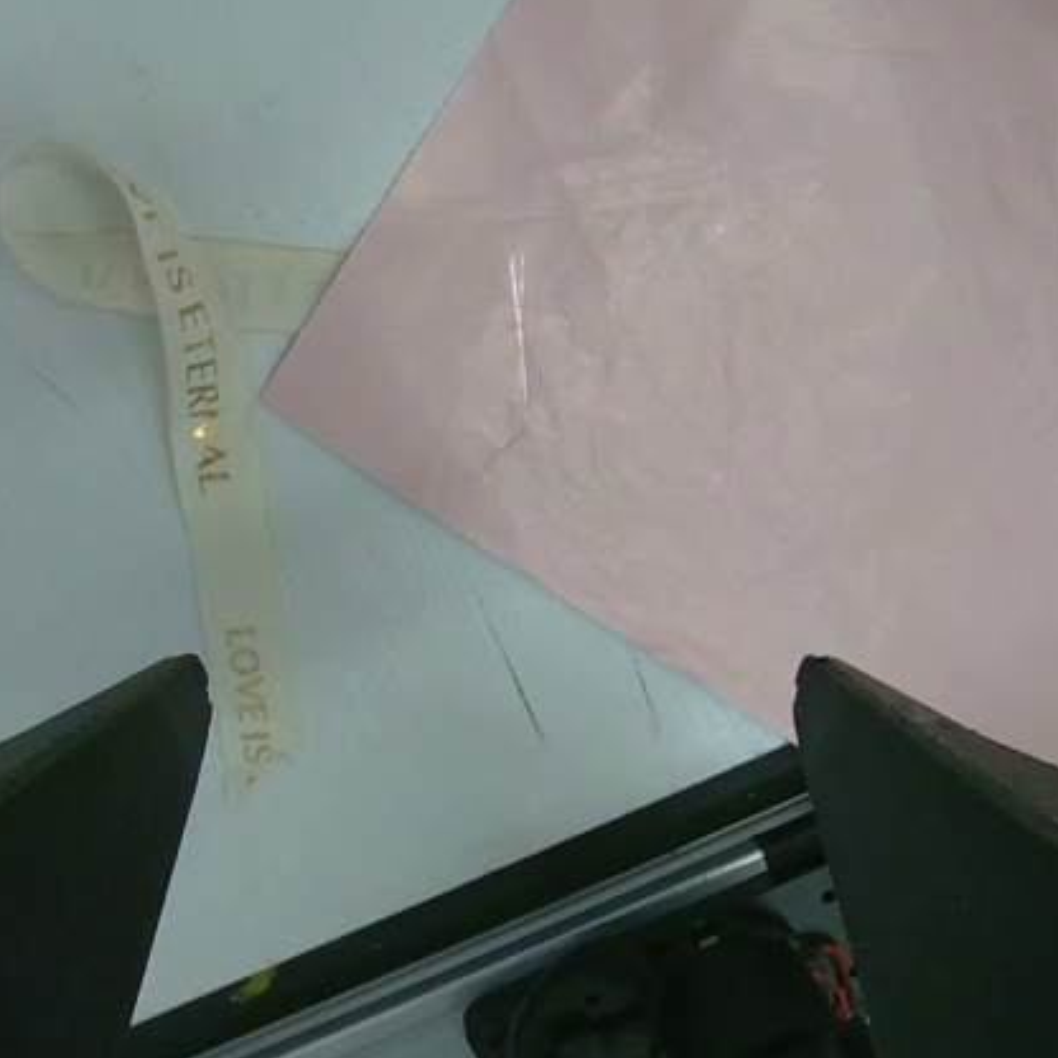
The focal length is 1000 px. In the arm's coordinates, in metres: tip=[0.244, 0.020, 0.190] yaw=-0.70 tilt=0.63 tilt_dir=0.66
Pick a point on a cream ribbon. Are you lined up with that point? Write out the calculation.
Cream ribbon: at (212, 293)
Spot straight below the gripper: (424, 472)
Gap right in the image ~ -0.061 m
Gap up in the image ~ 0.055 m
Image right, in the arm's axes = (cos(yaw), sin(yaw)) = (cos(-0.70), sin(-0.70)) = (0.765, -0.644)
Image up, in the arm's axes = (-sin(yaw), cos(yaw)) = (0.644, 0.765)
Move = gap right * image right + gap up * image up = -0.061 * (0.765, -0.644) + 0.055 * (0.644, 0.765) = (-0.011, 0.081) m
New position = tip + move = (0.244, 0.020) + (-0.011, 0.081) = (0.233, 0.101) m
Distance to move = sqrt((-0.011)**2 + 0.081**2) = 0.082 m
Lined up (within 0.02 m)? 0.082 >= 0.02, so no
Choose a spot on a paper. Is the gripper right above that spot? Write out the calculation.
Paper: at (835, 296)
Spot straight below the gripper: (424, 472)
Gap right in the image ~ 0.132 m
Gap up in the image ~ 0.055 m
Image right, in the arm's axes = (cos(yaw), sin(yaw)) = (cos(-0.70), sin(-0.70)) = (0.765, -0.644)
Image up, in the arm's axes = (-sin(yaw), cos(yaw)) = (0.644, 0.765)
Move = gap right * image right + gap up * image up = 0.132 * (0.765, -0.644) + 0.055 * (0.644, 0.765) = (0.136, -0.043) m
New position = tip + move = (0.244, 0.020) + (0.136, -0.043) = (0.380, -0.023) m
Distance to move = sqrt(0.136**2 + (-0.043)**2) = 0.143 m
Lined up (within 0.02 m)? 0.143 >= 0.02, so no
